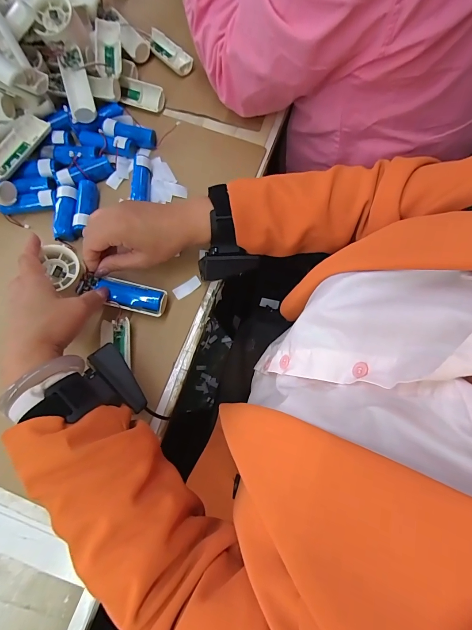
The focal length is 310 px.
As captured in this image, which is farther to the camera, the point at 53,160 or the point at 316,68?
the point at 53,160

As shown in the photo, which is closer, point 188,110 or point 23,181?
point 23,181

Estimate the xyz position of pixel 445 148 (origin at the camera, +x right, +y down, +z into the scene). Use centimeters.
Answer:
(24.4, -19.4, 36.4)

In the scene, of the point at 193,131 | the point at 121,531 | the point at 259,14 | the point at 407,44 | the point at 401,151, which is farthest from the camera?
the point at 193,131

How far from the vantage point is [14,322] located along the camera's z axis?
26.7 centimetres

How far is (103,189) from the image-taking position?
0.42m

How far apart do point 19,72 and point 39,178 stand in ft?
0.38

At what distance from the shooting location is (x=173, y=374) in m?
0.36

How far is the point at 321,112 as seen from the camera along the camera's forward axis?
0.38 meters

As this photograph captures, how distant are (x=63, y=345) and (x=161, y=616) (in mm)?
209

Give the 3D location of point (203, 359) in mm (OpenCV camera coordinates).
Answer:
(-114, 155, 1092)

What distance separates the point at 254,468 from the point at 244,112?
429 mm

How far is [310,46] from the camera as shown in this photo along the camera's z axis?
283 mm

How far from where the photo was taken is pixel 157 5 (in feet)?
1.78

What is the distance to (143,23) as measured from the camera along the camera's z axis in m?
0.55

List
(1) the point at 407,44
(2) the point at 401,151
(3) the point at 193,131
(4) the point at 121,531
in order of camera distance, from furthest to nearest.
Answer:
(3) the point at 193,131
(2) the point at 401,151
(1) the point at 407,44
(4) the point at 121,531

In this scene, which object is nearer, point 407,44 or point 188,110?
point 407,44

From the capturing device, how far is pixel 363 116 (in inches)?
13.77

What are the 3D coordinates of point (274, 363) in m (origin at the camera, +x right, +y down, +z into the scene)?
(0.036, 0.044, 0.288)

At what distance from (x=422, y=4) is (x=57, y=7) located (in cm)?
43.1

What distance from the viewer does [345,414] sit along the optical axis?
195 mm

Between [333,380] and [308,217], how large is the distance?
18.1 centimetres

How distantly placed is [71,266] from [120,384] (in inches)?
6.13
